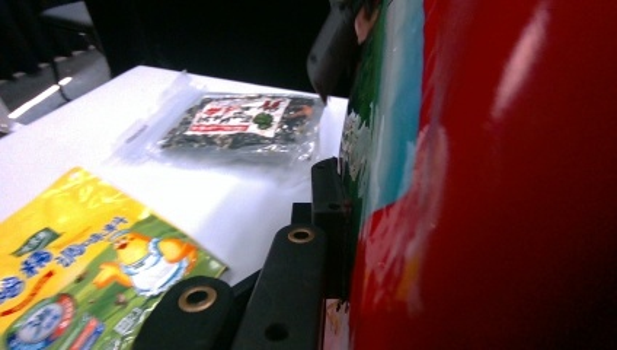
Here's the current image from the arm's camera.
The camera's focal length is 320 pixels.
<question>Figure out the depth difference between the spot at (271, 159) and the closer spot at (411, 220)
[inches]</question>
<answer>about 12.2 inches</answer>
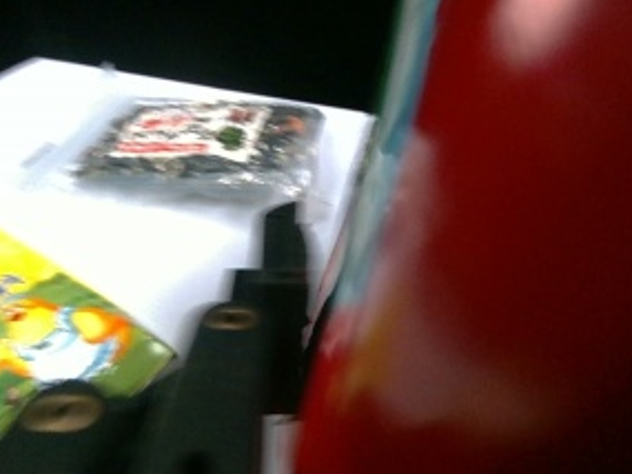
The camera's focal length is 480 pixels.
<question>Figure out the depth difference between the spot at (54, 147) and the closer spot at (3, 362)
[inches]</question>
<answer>about 7.4 inches</answer>
